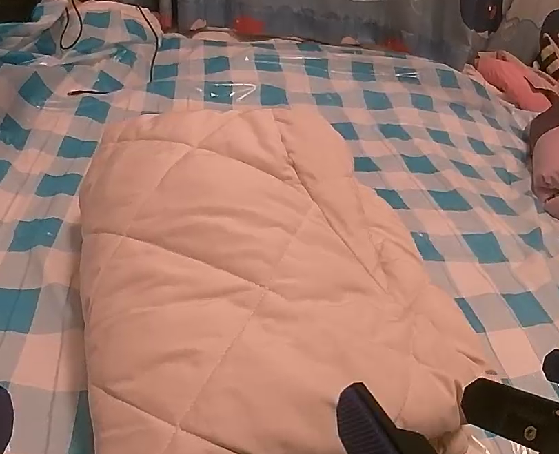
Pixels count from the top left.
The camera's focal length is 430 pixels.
How far away does the surface at [446, 239] sit from the point where this was shot in cm? Just the number.
Answer:
53.5
Tell me which of the surface at [349, 373] and the surface at [484, 78] sits nearer to the lens.
Answer:
surface at [349, 373]
Quick one: depth of the surface at [468, 117] in cm? Just the number.
Answer:
90.7
Is the camera closer to the surface at [356, 3] than to the surface at [228, 136]? True or false?
Answer:
False
